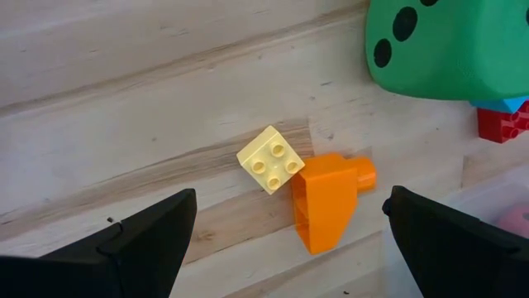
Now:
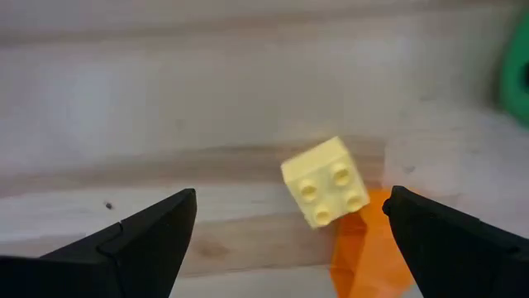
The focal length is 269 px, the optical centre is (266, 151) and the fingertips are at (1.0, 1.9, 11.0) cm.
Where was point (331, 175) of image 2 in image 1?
[271, 150]
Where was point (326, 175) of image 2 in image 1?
[267, 151]
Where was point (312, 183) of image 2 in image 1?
[259, 159]
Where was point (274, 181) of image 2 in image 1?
[236, 168]
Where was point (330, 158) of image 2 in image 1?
[267, 139]
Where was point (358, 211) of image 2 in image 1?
[298, 172]
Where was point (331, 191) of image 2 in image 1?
[274, 162]
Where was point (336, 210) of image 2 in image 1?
[283, 175]
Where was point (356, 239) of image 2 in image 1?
[304, 194]
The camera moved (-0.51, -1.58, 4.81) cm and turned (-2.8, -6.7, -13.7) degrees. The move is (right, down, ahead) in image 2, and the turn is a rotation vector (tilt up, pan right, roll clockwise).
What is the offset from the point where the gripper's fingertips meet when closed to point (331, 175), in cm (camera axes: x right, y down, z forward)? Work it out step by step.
Match in image 1: (271, 150)
Lens distortion: small
With the camera's turn undone = (271, 150) rotated by (2.8, 6.7, 13.7) degrees = (304, 142)
Parallax in y = 142 - 175 = -33 px
Pixels from centre = 142 - 151 = -9 px
Depth = (focal length * move down - pixels from centre * move ahead) / parallax = (269 * (-1.58) - (-9) * 4.81) / (-33) = (-425.02 - (-43.29)) / (-33) = -381.73 / (-33) = 11.6 cm
Right of the camera = (x - centre x) * depth / focal length = (331 - 266) * 11.6 / 269 = 2.8 cm
Down from the camera = (y - centre y) * depth / focal length = (175 - 151) * 11.6 / 269 = 1.0 cm
Offset = (right, down, depth) - fingertips = (2.8, 1.0, 11.6) - (1.0, 1.9, 11.0) = (1.8, -0.9, 0.6) cm
Between the fingers? maybe
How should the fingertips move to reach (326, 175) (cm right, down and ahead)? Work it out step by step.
Match in image 1: (267, 151)
Lens distortion: small
With the camera's turn undone = (267, 151) rotated by (2.8, 6.7, 13.7) degrees = (300, 142)
Parallax in y = 142 - 175 = -33 px
Pixels from centre = 142 - 151 = -9 px
Depth = (focal length * move down - pixels from centre * move ahead) / parallax = (269 * (-1.58) - (-9) * 4.81) / (-33) = (-425.02 - (-43.29)) / (-33) = -381.73 / (-33) = 11.6 cm
Right of the camera = (x - centre x) * depth / focal length = (326 - 266) * 11.6 / 269 = 2.6 cm
Down from the camera = (y - centre y) * depth / focal length = (175 - 151) * 11.6 / 269 = 1.0 cm
Offset = (right, down, depth) - fingertips = (2.6, 1.0, 11.6) - (1.0, 1.9, 11.0) = (1.6, -0.9, 0.6) cm
Between the fingers? maybe
